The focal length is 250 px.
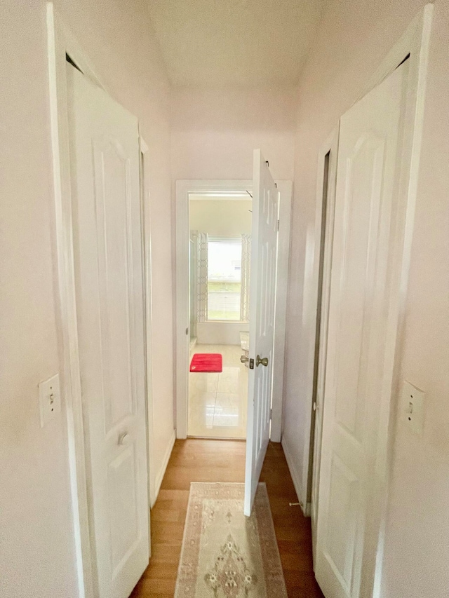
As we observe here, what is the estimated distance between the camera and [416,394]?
0.68 meters

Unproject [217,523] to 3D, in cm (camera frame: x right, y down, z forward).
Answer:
(-4, 130, 146)

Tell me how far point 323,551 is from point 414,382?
994 mm

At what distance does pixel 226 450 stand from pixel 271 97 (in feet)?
8.95

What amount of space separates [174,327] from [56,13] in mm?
1723

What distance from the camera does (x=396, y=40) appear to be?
78cm

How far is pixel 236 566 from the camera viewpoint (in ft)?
4.07

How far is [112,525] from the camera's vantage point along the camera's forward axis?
992 mm

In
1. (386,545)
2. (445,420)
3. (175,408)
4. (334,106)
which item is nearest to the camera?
(445,420)

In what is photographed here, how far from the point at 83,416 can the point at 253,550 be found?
1212 mm

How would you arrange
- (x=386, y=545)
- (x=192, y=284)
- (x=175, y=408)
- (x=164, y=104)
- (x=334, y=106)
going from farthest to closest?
(x=192, y=284) → (x=175, y=408) → (x=164, y=104) → (x=334, y=106) → (x=386, y=545)

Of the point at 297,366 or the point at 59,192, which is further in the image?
the point at 297,366

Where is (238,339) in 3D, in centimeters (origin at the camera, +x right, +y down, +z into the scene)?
(27, 79, 490)

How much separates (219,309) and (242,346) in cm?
101

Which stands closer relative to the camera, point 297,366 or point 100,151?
point 100,151

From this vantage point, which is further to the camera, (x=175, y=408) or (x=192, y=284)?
(x=192, y=284)

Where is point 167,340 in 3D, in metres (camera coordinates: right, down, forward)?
(-0.43, 0.31, 1.90)

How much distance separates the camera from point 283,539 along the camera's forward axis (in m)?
1.38

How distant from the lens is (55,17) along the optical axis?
66 centimetres

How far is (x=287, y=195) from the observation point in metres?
1.91

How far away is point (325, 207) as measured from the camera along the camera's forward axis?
1309 mm

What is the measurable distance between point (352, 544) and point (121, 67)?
7.02 ft

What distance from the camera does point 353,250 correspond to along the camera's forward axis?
0.94 metres
